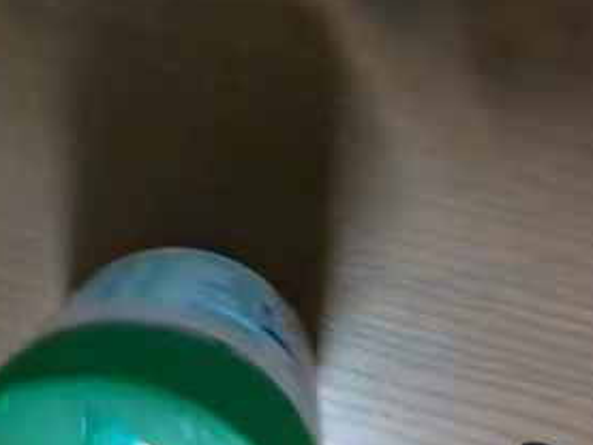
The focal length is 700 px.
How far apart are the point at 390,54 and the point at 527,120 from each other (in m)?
0.034

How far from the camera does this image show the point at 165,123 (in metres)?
0.170

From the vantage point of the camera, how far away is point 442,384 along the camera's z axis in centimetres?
18.3

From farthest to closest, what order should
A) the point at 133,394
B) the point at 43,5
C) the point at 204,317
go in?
the point at 43,5 → the point at 204,317 → the point at 133,394

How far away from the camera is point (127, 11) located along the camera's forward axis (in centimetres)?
16.5

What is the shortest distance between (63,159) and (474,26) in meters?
0.100

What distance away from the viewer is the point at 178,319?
115 millimetres

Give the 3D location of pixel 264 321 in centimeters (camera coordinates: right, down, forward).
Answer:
(-0.7, 2.0, 14.2)

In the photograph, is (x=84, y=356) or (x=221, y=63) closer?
(x=84, y=356)

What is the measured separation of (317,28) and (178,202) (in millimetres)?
52

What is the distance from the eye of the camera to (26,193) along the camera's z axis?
0.565 feet

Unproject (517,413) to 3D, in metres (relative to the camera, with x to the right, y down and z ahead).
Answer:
(0.053, 0.048, 0.185)

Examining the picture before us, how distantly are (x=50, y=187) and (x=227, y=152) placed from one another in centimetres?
4.7

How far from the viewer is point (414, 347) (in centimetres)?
18.1

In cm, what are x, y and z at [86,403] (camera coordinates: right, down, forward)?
(-2.9, 2.6, 9.3)

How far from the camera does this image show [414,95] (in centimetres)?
17.1

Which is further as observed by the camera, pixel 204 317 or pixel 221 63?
pixel 221 63

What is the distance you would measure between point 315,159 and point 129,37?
0.176 feet

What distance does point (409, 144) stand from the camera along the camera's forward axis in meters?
0.173

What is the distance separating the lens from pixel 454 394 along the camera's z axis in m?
0.183

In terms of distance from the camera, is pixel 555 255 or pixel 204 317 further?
pixel 555 255

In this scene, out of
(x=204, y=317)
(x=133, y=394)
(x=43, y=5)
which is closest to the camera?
(x=133, y=394)

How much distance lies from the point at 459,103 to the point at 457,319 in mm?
51
